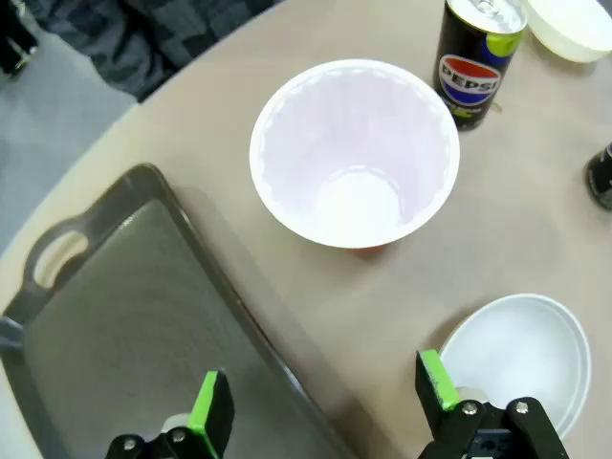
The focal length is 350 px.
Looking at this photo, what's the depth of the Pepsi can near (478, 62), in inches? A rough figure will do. I'd estimate 7 inches.
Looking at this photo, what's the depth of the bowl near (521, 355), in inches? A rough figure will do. I'd estimate 8 inches.
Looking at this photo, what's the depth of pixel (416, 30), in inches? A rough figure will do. I'd estimate 11 inches.
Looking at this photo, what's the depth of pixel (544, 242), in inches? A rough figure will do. I'd estimate 9 inches.
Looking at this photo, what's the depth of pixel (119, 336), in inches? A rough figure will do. I'd estimate 9 inches.
